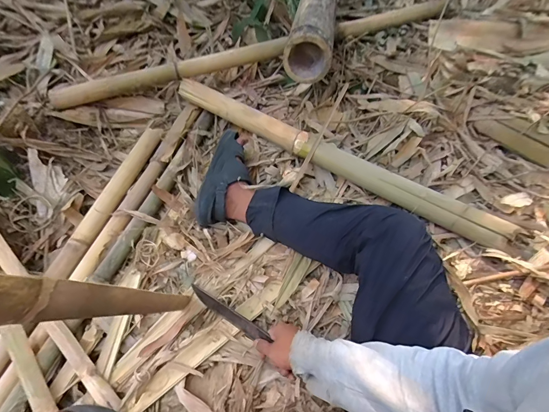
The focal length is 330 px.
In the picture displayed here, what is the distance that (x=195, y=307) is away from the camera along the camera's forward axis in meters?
0.72

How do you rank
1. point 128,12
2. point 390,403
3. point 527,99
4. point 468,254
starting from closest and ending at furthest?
point 390,403 → point 468,254 → point 527,99 → point 128,12

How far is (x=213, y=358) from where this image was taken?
2.141 feet

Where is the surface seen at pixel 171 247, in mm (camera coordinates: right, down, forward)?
(-244, 98, 770)

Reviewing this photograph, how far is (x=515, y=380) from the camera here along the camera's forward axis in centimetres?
33.2

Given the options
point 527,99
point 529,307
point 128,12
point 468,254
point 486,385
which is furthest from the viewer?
point 128,12

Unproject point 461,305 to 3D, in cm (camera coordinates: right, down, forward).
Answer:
(33.4, 17.8, 58.1)

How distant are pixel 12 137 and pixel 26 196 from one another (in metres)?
0.15

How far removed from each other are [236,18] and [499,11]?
0.93m

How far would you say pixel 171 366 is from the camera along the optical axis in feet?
2.13

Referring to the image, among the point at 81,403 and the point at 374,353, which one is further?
the point at 81,403

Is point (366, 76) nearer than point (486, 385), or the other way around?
point (486, 385)

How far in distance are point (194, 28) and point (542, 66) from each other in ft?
3.61

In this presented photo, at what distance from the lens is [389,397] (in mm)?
421

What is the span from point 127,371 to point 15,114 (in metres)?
0.67

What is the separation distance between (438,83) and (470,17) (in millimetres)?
453

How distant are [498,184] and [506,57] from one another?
47.7 centimetres

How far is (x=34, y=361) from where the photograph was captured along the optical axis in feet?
2.06

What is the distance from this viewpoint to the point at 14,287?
0.20m

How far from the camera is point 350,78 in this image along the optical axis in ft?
3.46

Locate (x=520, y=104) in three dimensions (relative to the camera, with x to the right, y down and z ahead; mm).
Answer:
(632, -261, 838)

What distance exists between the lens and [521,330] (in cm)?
57.0

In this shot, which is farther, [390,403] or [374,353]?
[374,353]
